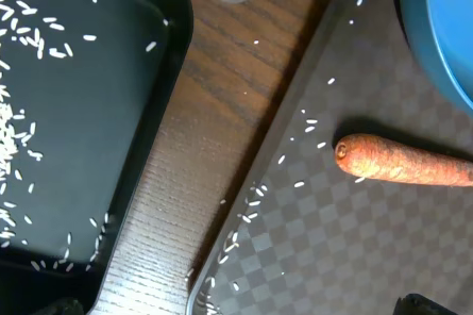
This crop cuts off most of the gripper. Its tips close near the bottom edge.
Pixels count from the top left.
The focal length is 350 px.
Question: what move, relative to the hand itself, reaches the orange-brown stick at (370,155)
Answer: Right by 79 mm, then up by 2 mm, then forward by 121 mm

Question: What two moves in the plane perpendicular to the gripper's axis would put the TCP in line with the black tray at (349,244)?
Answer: Right by 81 mm, then down by 71 mm

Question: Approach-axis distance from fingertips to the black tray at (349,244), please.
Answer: 137 mm

